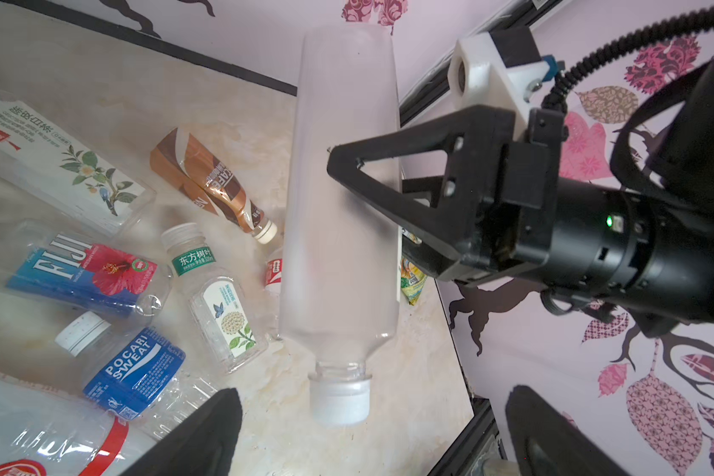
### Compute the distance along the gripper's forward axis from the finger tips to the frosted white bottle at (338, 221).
7.3cm

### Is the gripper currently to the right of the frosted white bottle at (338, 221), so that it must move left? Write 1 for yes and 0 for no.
1

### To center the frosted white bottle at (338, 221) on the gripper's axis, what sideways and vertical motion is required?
1.5cm left; 3.2cm up

